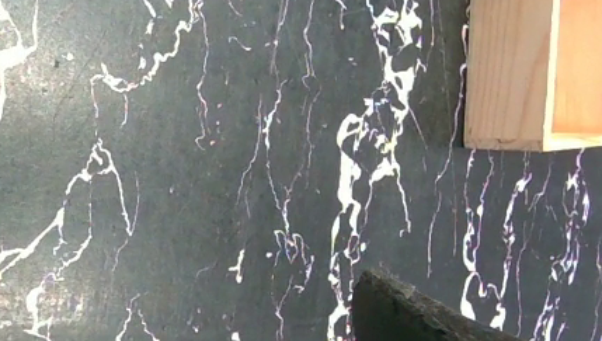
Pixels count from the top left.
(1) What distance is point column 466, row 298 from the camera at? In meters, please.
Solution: Roughly 0.439 meters.
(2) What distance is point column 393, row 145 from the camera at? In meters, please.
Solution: Roughly 0.364 meters.
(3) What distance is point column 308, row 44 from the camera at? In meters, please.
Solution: Roughly 0.308 meters.
